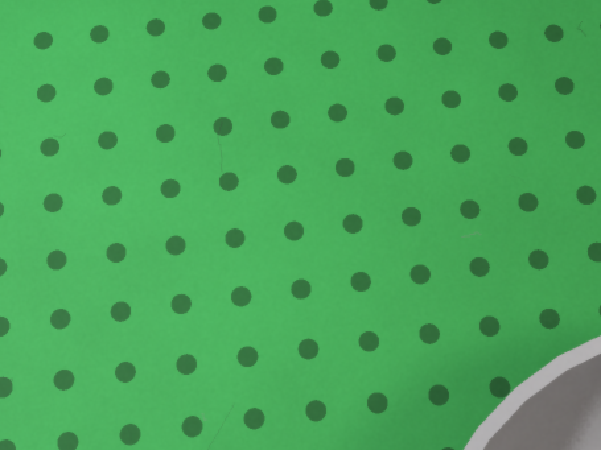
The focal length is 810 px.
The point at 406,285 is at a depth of 19.0 cm.
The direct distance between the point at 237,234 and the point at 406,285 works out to 4.2 cm.
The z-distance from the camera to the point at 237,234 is 19.3 cm.
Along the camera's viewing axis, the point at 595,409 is 16.8 cm out.
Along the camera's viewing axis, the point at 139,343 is 18.8 cm out.
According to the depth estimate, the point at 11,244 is 19.4 cm from the camera.
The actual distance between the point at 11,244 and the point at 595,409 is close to 13.8 cm.
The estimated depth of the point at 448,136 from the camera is 19.8 cm.
